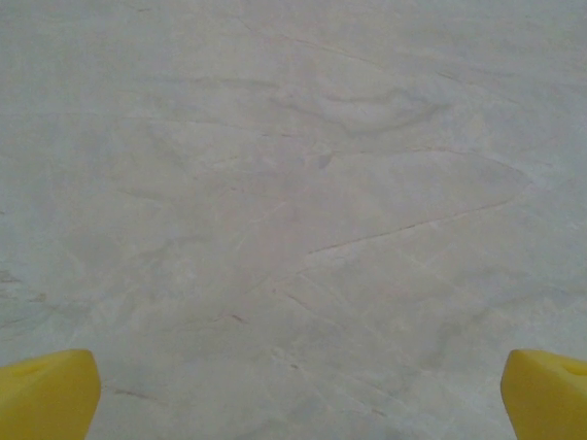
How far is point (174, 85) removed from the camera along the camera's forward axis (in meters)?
0.228

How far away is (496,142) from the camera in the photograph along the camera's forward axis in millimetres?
210

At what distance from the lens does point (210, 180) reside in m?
0.190

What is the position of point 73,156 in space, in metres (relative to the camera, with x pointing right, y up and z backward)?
(-0.107, 0.031, -0.196)

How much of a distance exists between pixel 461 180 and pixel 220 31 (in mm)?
177

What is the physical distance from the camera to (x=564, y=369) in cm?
7.8

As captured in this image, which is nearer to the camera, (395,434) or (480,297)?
(395,434)

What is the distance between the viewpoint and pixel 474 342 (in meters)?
0.150

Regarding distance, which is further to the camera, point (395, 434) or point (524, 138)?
point (524, 138)

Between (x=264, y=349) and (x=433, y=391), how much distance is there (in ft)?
0.200

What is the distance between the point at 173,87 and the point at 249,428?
18.0cm

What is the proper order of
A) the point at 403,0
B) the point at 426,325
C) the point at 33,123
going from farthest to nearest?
the point at 403,0, the point at 33,123, the point at 426,325

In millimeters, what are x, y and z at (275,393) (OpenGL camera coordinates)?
(-6, -59, -138)

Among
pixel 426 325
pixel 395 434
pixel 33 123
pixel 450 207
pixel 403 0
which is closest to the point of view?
pixel 395 434

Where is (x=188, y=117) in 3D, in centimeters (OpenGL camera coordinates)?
(-5.5, 5.4, -21.3)

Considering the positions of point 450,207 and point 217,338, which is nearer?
point 217,338

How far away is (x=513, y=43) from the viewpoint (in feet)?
0.862

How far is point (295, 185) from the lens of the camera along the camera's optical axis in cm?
18.9

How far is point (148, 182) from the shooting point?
18.8cm

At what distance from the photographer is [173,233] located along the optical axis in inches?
6.79

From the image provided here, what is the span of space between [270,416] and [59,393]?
2.88 inches

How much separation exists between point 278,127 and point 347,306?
0.103 metres
